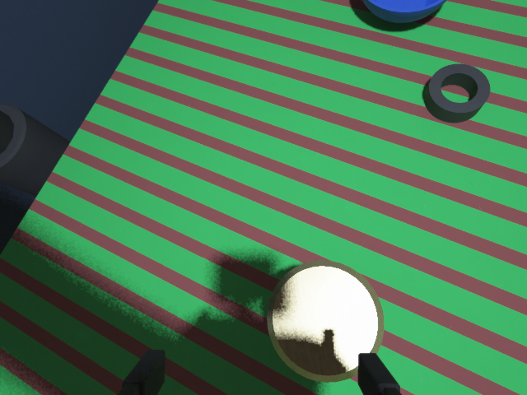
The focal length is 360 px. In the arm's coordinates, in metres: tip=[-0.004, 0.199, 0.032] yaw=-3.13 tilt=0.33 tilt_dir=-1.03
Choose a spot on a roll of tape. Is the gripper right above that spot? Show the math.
Roll of tape: pixel (460, 79)
Spot straight below the gripper: (286, 344)
Gap right in the picture ≈ 0.159 m
Gap up in the picture ≈ 0.233 m
Picture right, in the arm's axes = (cos(yaw), sin(yaw)) = (cos(-3.13), sin(-3.13)) = (-1.000, -0.012)
Picture up, in the arm's axes = (-sin(yaw), cos(yaw)) = (0.012, -1.000)
Move = gap right × picture right + gap up × picture up = 0.159 × (-1.000, -0.012) + 0.233 × (0.012, -1.000) = (-0.156, -0.235) m
Target = tip + move = (-0.004, 0.199) + (-0.156, -0.235) = (-0.160, -0.036) m
Distance to move = √((-0.156)² + (-0.235)²) = 0.282 m
Lined up (within 0.02 m)? 0.282 ≥ 0.02, so no
